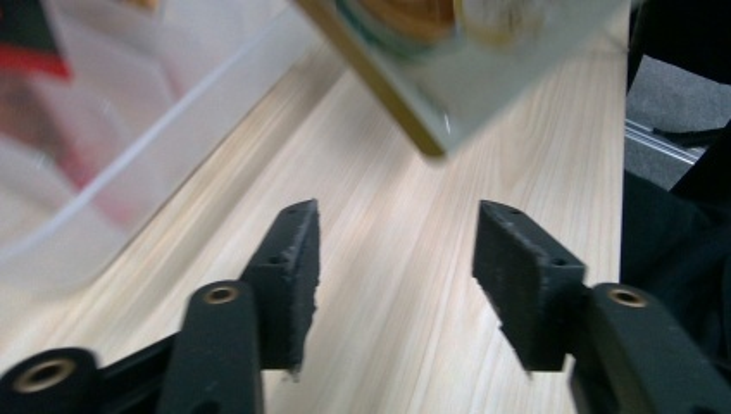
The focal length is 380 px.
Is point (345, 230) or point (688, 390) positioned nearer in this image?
point (688, 390)

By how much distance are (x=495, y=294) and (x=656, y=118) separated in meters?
1.642

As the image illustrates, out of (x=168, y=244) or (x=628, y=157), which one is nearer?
(x=168, y=244)

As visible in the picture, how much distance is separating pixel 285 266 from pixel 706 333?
0.304m

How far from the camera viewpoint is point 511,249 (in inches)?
3.32

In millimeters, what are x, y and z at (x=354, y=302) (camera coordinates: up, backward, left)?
(-43, -171, 5)

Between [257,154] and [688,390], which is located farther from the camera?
[257,154]

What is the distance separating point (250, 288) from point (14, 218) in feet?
0.552

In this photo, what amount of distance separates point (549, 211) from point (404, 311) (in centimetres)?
10.6

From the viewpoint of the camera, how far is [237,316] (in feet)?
0.208

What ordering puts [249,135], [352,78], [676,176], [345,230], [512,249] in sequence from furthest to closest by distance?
[676,176] > [352,78] > [249,135] > [345,230] > [512,249]

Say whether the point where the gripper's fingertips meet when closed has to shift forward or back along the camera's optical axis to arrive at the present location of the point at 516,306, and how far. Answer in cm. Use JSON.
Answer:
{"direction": "back", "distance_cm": 3.1}

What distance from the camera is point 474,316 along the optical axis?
0.572 feet

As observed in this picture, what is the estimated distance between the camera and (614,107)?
0.269 m

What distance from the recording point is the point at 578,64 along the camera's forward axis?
0.290m

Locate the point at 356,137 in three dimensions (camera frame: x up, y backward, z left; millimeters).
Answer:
(42, -222, 6)

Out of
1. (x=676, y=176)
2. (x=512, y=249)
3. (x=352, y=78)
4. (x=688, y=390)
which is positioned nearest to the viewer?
(x=688, y=390)

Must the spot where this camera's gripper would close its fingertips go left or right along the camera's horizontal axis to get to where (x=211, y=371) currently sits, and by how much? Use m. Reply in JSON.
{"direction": "left", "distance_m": 0.031}

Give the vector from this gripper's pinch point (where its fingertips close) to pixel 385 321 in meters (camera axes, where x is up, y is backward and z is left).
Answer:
(-0.044, -0.054, 0.001)

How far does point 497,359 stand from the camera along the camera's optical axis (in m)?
0.166

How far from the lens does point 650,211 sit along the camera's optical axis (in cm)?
30.6

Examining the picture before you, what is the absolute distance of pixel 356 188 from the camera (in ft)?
0.666

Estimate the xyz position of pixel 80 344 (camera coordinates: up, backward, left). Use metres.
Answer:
(-0.054, -0.147, 0.113)

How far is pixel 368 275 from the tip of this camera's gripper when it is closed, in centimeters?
7.0

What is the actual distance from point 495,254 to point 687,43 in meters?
1.686

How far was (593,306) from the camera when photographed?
6.7 centimetres

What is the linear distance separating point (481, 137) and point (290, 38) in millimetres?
130
